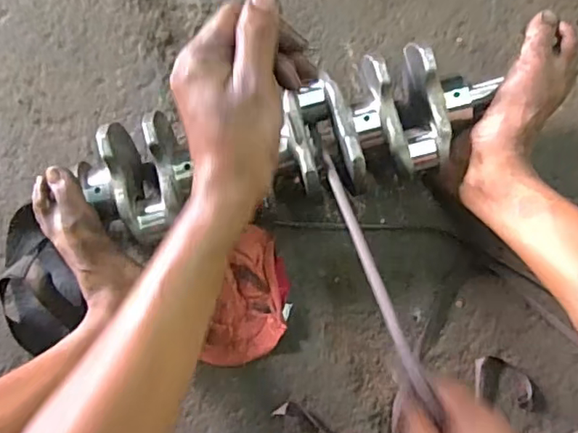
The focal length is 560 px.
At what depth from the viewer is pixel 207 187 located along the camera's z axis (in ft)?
1.091

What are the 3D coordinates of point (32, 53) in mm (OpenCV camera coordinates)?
(-354, -225, 776)

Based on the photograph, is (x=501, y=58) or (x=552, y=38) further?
(x=501, y=58)

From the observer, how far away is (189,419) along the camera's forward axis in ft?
2.338

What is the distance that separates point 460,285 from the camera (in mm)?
710

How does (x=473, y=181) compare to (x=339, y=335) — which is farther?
(x=339, y=335)

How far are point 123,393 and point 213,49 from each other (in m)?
0.198

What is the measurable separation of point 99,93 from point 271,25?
1.662 ft

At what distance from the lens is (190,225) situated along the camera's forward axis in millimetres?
332

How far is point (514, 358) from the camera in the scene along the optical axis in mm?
695

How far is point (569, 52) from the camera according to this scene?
0.617 m

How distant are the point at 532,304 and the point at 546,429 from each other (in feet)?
0.494

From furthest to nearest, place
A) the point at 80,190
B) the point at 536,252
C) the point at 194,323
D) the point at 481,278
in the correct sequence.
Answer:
the point at 481,278
the point at 80,190
the point at 536,252
the point at 194,323

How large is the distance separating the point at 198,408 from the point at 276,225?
0.251 meters

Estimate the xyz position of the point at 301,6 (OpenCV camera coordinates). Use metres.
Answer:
(0.017, -0.281, 0.752)

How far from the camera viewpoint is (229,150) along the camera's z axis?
32.5 cm

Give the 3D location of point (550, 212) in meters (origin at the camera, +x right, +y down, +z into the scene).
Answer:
(0.264, -0.004, 0.568)

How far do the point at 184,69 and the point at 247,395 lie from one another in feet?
1.607

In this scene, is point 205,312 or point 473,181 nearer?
point 205,312

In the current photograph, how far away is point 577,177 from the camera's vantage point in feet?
2.381

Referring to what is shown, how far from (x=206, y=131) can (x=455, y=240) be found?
47.6 cm

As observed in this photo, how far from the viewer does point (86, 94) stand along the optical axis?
0.759 metres

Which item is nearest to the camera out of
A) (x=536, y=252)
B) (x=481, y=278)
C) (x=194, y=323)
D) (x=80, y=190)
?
(x=194, y=323)
